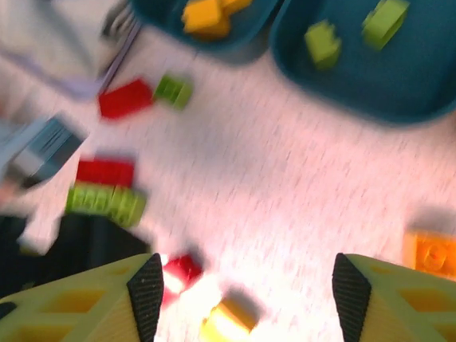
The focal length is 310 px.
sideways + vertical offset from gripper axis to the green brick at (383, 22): 12.4 cm to the right; 5.5 cm up
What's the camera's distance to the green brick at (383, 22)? 28.0 cm
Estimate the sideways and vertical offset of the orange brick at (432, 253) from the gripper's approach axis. 14.2 cm to the right; 10.0 cm down
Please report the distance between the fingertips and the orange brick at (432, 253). 20.6 cm
